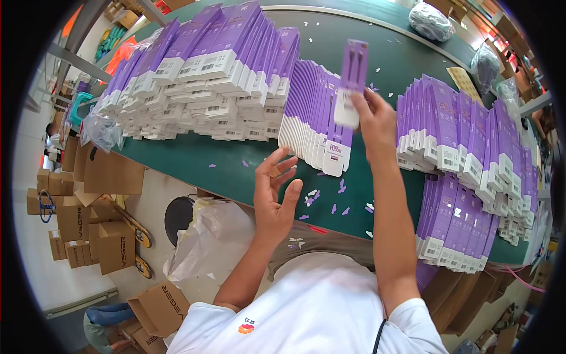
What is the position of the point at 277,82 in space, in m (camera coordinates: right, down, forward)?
(-0.023, -0.199, 0.307)

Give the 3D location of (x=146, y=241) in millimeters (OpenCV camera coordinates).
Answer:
(-1398, 549, 1281)

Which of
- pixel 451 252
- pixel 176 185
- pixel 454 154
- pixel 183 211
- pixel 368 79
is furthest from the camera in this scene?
pixel 176 185

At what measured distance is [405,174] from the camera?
0.380m

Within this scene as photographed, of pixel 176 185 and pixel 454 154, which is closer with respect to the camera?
pixel 454 154

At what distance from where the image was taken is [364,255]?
0.494 metres

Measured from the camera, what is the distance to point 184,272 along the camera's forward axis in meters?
0.481

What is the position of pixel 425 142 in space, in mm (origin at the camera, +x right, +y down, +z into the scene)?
(268, -86, 276)

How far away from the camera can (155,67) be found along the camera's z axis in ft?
0.667

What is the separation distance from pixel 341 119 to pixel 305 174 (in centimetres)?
14.9

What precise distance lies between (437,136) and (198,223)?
2.027 feet

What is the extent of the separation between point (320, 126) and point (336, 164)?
90 millimetres

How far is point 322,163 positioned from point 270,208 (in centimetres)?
15.1

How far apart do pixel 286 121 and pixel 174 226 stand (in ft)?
2.684

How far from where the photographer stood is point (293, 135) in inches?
14.07

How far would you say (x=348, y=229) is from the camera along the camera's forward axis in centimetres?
38.9

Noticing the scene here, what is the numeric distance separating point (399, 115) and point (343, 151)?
0.616ft

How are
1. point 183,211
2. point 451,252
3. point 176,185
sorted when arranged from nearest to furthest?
1. point 451,252
2. point 183,211
3. point 176,185

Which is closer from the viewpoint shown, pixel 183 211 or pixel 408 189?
pixel 408 189

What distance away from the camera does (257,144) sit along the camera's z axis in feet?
1.412

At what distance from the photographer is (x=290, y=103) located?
0.358 m

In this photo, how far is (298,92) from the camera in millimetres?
362
